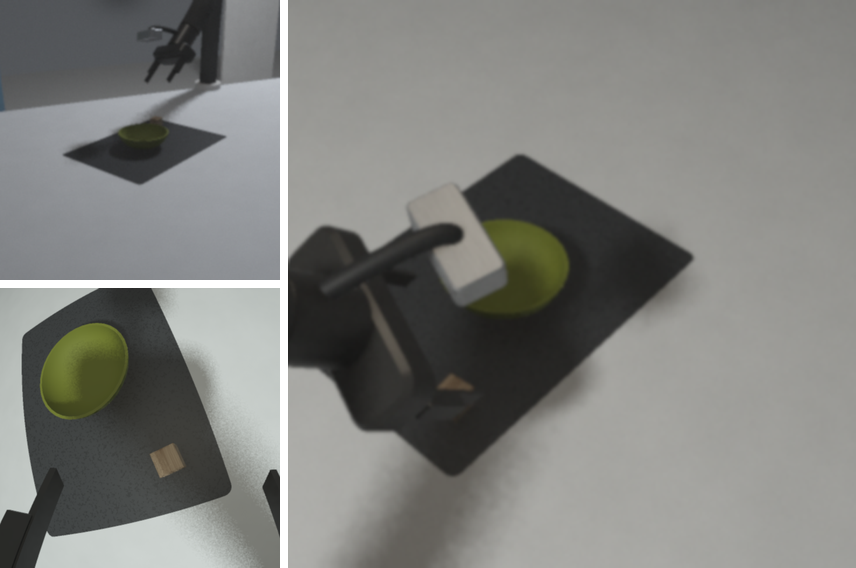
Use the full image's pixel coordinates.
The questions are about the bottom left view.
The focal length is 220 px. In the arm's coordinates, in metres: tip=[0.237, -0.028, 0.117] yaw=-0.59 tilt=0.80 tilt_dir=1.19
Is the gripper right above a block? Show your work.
Block: pixel (167, 460)
Spot straight below the gripper: (187, 472)
Error right in the picture: about -0.016 m
Error up in the picture: about 0.011 m
Picture right, in the arm's axes = (cos(yaw), sin(yaw)) = (cos(-0.59), sin(-0.59)) = (0.831, -0.556)
Picture up, in the arm's axes = (-sin(yaw), cos(yaw)) = (0.556, 0.831)
Move = error right * picture right + error up * picture up = -0.016 * (0.831, -0.556) + 0.011 * (0.556, 0.831) = (-0.007, 0.018) m
Goal = tip + move = (0.237, -0.028) + (-0.007, 0.018) = (0.230, -0.010) m
Distance to move = sqrt((-0.007)^2 + 0.018^2) = 0.019 m
Lined up (within 0.02 m)? 0.019 < 0.02, so yes
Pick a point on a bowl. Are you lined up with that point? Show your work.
Bowl: pixel (84, 371)
Spot straight below the gripper: (187, 472)
Error right in the picture: about -0.123 m
Error up in the picture: about 0.115 m
Picture right, in the arm's axes = (cos(yaw), sin(yaw)) = (cos(-0.59), sin(-0.59)) = (0.831, -0.556)
Picture up, in the arm's axes = (-sin(yaw), cos(yaw)) = (0.556, 0.831)
Move = error right * picture right + error up * picture up = -0.123 * (0.831, -0.556) + 0.115 * (0.556, 0.831) = (-0.038, 0.164) m
Goal = tip + move = (0.237, -0.028) + (-0.038, 0.164) = (0.199, 0.136) m
Distance to move = sqrt((-0.038)^2 + 0.164^2) = 0.168 m
Lined up (within 0.02 m)? 0.168 >= 0.02, so no
